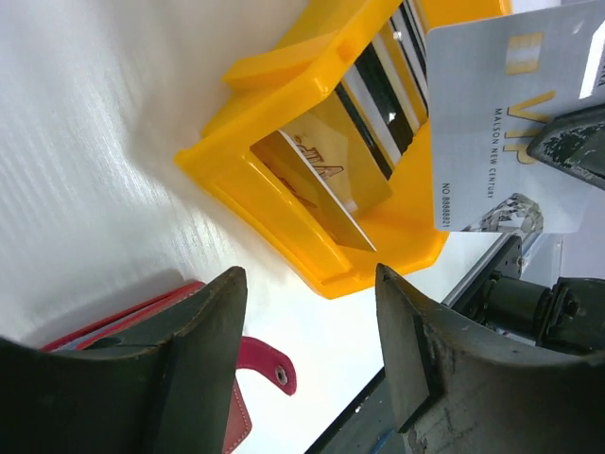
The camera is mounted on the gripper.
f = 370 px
Input: what is distance of the yellow bin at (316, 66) to the camera
Tell me briefly.
Output: About 12.1 cm from the camera.
Input: Ignoring left-right and up-down, how far ahead of the fingers along the gripper's axis is the card at (507, 73)? Tell me briefly.
Output: The card at (507, 73): 2.7 cm.
Input: Operator question: is the card at (507, 73) to the gripper's left in this view? Yes or no?
Output: No.
